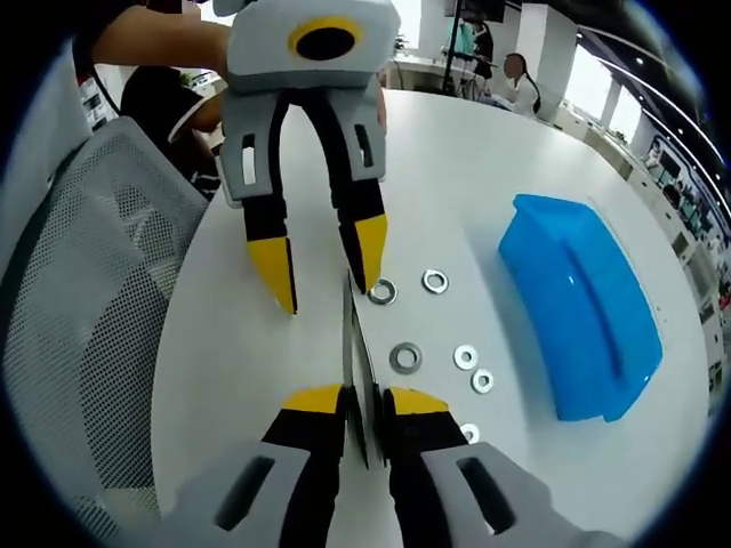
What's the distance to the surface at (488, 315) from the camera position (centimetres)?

15.1

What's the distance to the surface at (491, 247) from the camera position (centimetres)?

18.6

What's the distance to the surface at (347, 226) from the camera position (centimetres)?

13.7

